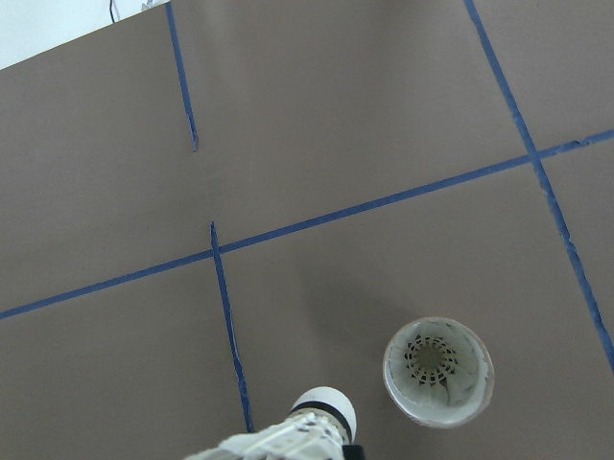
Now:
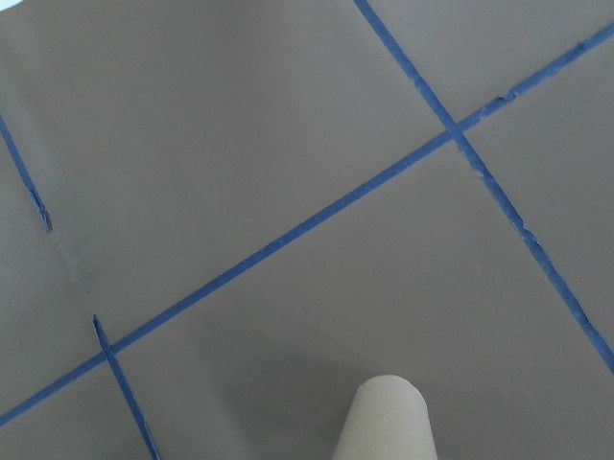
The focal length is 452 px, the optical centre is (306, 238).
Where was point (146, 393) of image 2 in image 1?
[237, 289]
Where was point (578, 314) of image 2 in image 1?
[594, 315]
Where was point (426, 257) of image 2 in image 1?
[486, 243]
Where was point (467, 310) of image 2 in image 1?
[508, 291]
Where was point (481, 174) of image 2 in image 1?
[546, 193]
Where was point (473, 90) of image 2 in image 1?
[556, 130]
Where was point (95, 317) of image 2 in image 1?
[212, 223]
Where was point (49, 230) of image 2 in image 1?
[195, 150]
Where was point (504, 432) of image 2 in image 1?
[512, 389]
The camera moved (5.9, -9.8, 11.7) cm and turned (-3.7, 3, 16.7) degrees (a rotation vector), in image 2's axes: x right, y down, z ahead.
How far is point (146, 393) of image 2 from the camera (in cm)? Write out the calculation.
In image 1: (237, 289)
Lens distortion: small
Corrected for the turn = (237, 289) rotated by (3.7, -3, -16.7) degrees = (227, 281)
Shift in y = 281 - 393 = -112 px
Pixels from centre = 281 - 238 = 43 px
Depth = (focal length × move down - pixels from centre × move ahead) / shift = (452 × (-9.8) - 43 × 11.7) / (-112) = (-4429.6 - 503.1) / (-112) = -4932.7 / (-112) = 44.0 cm
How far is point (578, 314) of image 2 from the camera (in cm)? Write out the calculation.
In image 1: (594, 315)
Lens distortion: small
Corrected for the turn = (594, 315) rotated by (3.7, -3, -16.7) degrees = (567, 204)
Shift in y = 204 - 314 = -110 px
Pixels from centre = 204 - 238 = -34 px
Depth = (focal length × move down - pixels from centre × move ahead) / shift = (452 × (-9.8) - (-34) × 11.7) / (-110) = (-4429.6 - (-397.8)) / (-110) = -4031.8 / (-110) = 36.7 cm
